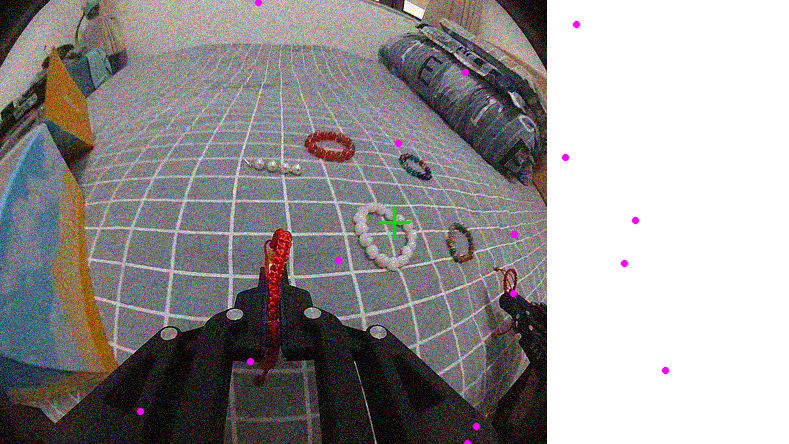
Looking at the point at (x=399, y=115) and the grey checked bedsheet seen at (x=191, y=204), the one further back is the point at (x=399, y=115).
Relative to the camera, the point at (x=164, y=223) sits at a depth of 17.8 centimeters.
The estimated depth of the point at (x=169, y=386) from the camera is 4.4 centimeters.
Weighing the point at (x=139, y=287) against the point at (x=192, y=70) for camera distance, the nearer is the point at (x=139, y=287).
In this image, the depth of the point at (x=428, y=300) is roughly 14.4 centimeters.
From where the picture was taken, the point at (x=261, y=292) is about 9.4 centimeters away.
